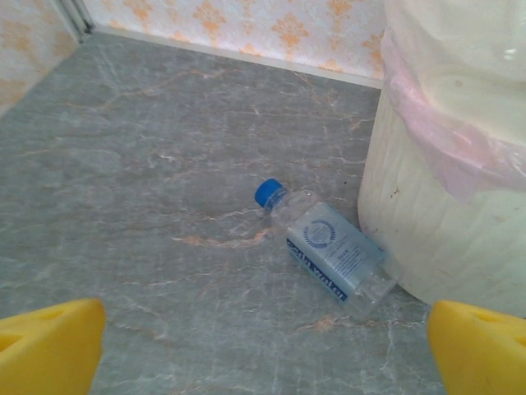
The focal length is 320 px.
Is the bottle small enough across to fit a 8.7 cm opening? Answer yes or no. -> Yes.
Check whether the width of the blue cap is under 1.8 cm. Answer yes or no. -> No.
Estimate the physical length of the bottle from the picture. A rough figure will do. -> 16 cm.
Checking: how far is the blue label at column 298, row 254 from my camera right now? A rough figure will do. -> 31 cm.
How far does the bottle lie from the point of view of this shot? A rough figure will do. -> 28 cm.
Based on this photo, what's the distance between the blue label at column 298, row 254 and the bottle at column 339, row 255? A rough figure will do. -> 4 cm.
